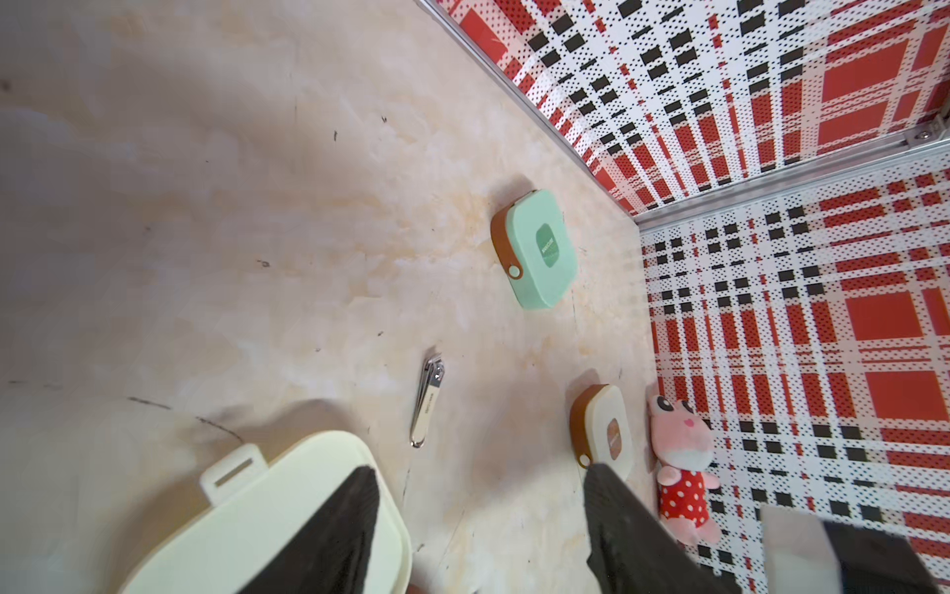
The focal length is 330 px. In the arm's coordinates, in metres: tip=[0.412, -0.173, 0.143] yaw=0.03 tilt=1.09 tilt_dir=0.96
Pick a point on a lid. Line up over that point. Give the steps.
Lid: at (542, 246)
Spot straight below the gripper: (301, 452)
Gap right in the picture: about 0.200 m
Gap up in the picture: about 0.172 m
Picture right, in the arm's axes = (cos(yaw), sin(yaw)) = (cos(0.03), sin(0.03)) = (1.000, 0.030)
Picture up, in the arm's axes = (-sin(yaw), cos(yaw)) = (-0.030, 1.000)
Move = gap right * picture right + gap up * picture up = 0.200 * (1.000, 0.030) + 0.172 * (-0.030, 1.000) = (0.195, 0.178) m
Goal = tip + move = (0.412, -0.173) + (0.195, 0.178) = (0.607, 0.005) m
Length of the move = sqrt(0.195^2 + 0.178^2) = 0.264 m
Already lined up (within 0.02 m)? 0.264 >= 0.02, so no
